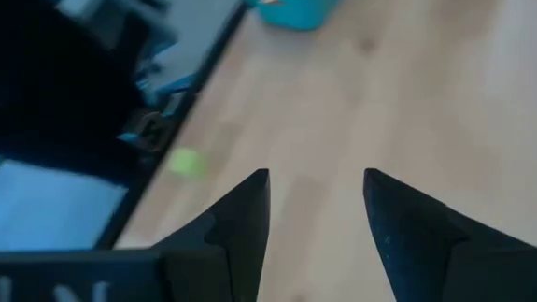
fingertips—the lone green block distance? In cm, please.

30.6 cm.

